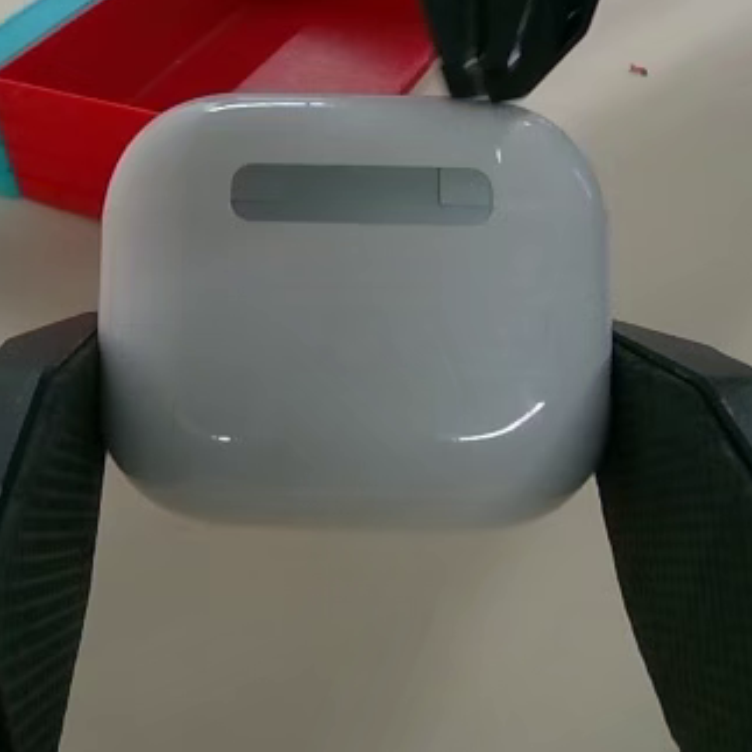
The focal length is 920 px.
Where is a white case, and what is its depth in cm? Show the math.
Position in the image: (355, 308)
Opposite edges: (100, 305), (608, 315)
Apparent span = √((608 − 100)² + (315 − 305)²) = 508 px
Actual span ≈ 5.0 cm
Depth = focal length × actual span / apparent span = 920 × 5.0 / 508 = 9.1 cm
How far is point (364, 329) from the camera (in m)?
0.09
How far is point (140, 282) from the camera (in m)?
0.09
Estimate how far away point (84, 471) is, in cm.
8.6
